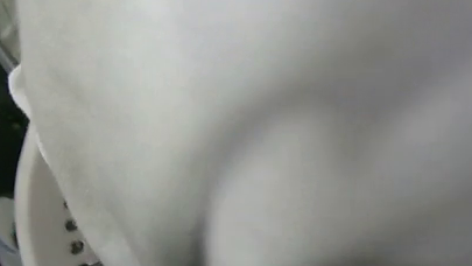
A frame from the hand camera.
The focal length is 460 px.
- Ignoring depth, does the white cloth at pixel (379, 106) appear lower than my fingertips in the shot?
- No.
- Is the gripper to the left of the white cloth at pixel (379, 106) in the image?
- yes
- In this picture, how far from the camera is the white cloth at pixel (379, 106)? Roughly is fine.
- Roughly 5 centimetres.
